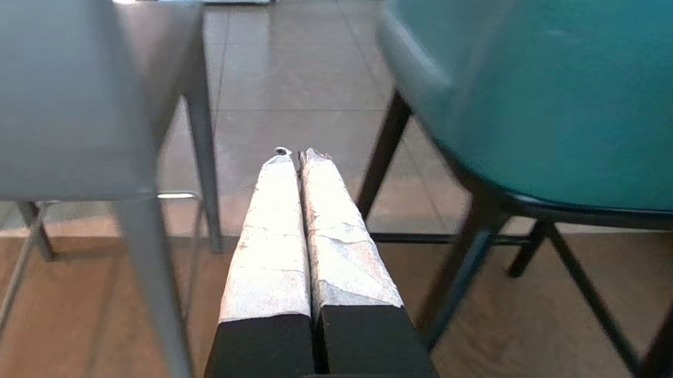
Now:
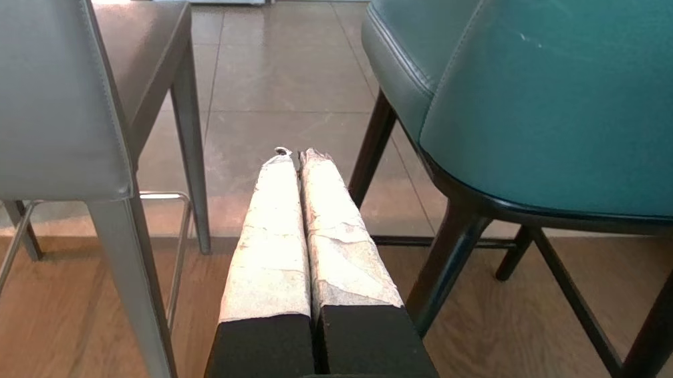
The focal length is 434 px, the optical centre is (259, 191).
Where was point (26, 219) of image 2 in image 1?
[39, 220]
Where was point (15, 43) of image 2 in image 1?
[44, 44]
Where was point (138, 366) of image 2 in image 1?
[152, 365]
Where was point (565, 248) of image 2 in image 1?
[580, 244]
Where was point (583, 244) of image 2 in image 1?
[596, 240]
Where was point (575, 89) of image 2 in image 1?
[603, 83]
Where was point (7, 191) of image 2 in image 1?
[32, 192]
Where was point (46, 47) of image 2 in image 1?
[74, 48]
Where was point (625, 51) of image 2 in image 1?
[658, 44]
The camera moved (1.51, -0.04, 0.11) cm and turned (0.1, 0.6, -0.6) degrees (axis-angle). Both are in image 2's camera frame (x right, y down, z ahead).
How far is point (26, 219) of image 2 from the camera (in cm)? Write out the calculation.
Match in image 1: (39, 220)
Lens distortion: small
Corrected for the turn = (39, 220) rotated by (-0.1, -0.6, 0.6) degrees = (33, 219)
Disparity in x = 33 - 26 = 7 px, too small to triangulate
Estimated depth ≈ 90.2 cm
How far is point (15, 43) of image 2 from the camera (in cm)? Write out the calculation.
Match in image 1: (44, 44)
Lens distortion: small
Corrected for the turn = (44, 44) rotated by (-0.1, -0.6, 0.6) degrees = (40, 42)
Disparity in x = 40 - 15 = 25 px
Pixels from centre = 40 - 259 = -219 px
Depth = (focal length × move right - pixels from centre × move ahead) / disparity = (434 × 1.51 - (-219) × 0.11) / 25 = (655.34 - (-24.09)) / 25 = 679.43 / 25 = 27.2 cm
